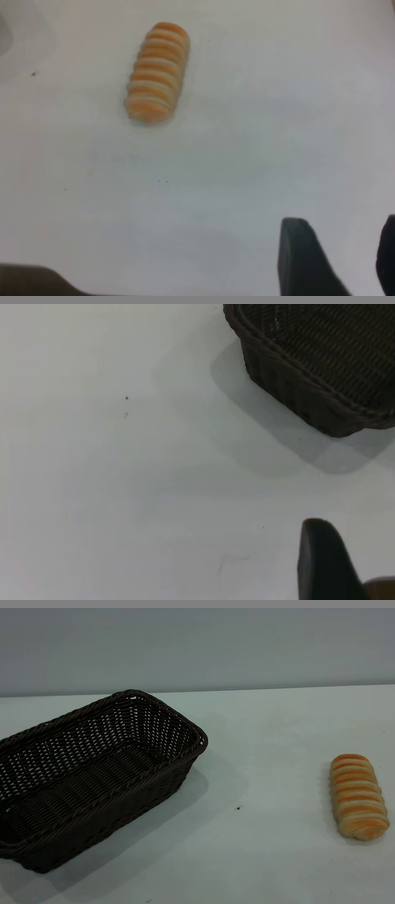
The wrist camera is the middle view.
The spot at 375,573 and the spot at 95,407: distance, in inches? Format: JSON Answer: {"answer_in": 12.8}
The spot at 198,342 and the spot at 275,413: distance, in inches? Format: JSON Answer: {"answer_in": 5.0}
The spot at 362,588 and the spot at 159,474: distance, in inches? Format: JSON Answer: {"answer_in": 14.7}
